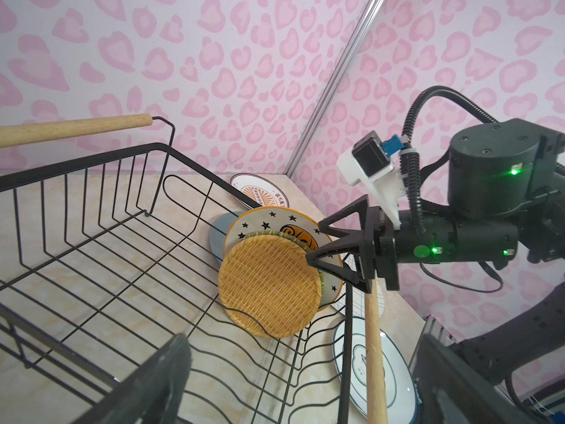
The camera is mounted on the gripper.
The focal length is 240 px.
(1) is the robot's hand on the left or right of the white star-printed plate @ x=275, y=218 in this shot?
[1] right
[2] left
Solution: 1
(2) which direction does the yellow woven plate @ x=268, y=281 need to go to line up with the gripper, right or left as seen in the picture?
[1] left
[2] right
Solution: 2
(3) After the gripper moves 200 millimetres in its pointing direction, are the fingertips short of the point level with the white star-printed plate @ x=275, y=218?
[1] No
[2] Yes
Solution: 2
